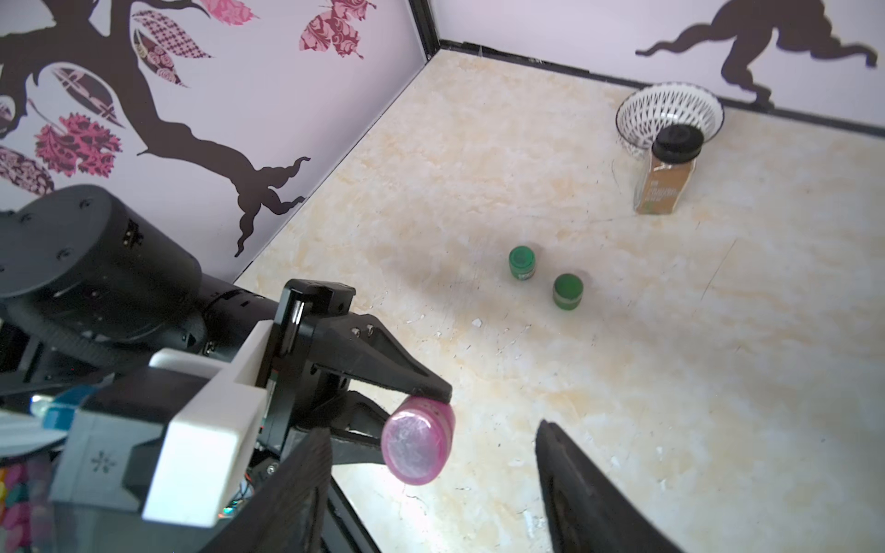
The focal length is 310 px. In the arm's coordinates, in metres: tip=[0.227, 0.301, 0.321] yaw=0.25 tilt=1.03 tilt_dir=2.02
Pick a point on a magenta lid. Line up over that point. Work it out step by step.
Magenta lid: at (419, 427)
Spot straight below the gripper: (515, 459)
Gap right in the image ≈ -0.023 m
Gap up in the image ≈ 0.009 m
Image right, in the arm's axes = (cos(yaw), sin(yaw)) = (cos(0.25), sin(0.25)) = (0.969, 0.247)
Image up, in the arm's axes = (-sin(yaw), cos(yaw)) = (-0.247, 0.969)
Move = gap right * image right + gap up * image up = -0.023 * (0.969, 0.247) + 0.009 * (-0.247, 0.969) = (-0.025, 0.003) m
New position = tip + move = (0.227, 0.301) + (-0.025, 0.003) = (0.202, 0.304) m
Distance to move = sqrt((-0.025)^2 + 0.003^2) = 0.025 m
Lined up before the move (within 0.02 m)? 0.025 >= 0.02, so no
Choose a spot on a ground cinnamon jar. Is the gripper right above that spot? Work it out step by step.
Ground cinnamon jar: at (677, 144)
Spot straight below the gripper: (515, 459)
Gap right in the image ≈ 0.211 m
Gap up in the image ≈ 0.268 m
Image right, in the arm's axes = (cos(yaw), sin(yaw)) = (cos(0.25), sin(0.25)) = (0.969, 0.247)
Image up, in the arm's axes = (-sin(yaw), cos(yaw)) = (-0.247, 0.969)
Move = gap right * image right + gap up * image up = 0.211 * (0.969, 0.247) + 0.268 * (-0.247, 0.969) = (0.138, 0.312) m
New position = tip + move = (0.227, 0.301) + (0.138, 0.312) = (0.365, 0.613) m
Distance to move = sqrt(0.138^2 + 0.312^2) = 0.341 m
Lined up (within 0.02 m)? 0.341 >= 0.02, so no
